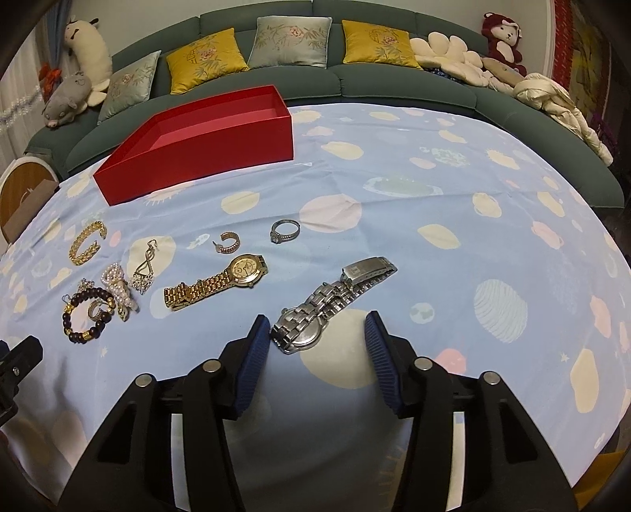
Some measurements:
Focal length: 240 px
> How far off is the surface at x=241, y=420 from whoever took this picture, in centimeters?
9.1 centimeters
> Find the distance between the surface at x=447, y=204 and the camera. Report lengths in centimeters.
18.8 centimeters
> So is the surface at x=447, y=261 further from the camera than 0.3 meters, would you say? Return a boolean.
False
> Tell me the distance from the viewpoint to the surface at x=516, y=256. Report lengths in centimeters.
14.8 centimeters
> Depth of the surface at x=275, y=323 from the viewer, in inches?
4.9 inches
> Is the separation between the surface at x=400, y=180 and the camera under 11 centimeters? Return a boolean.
False
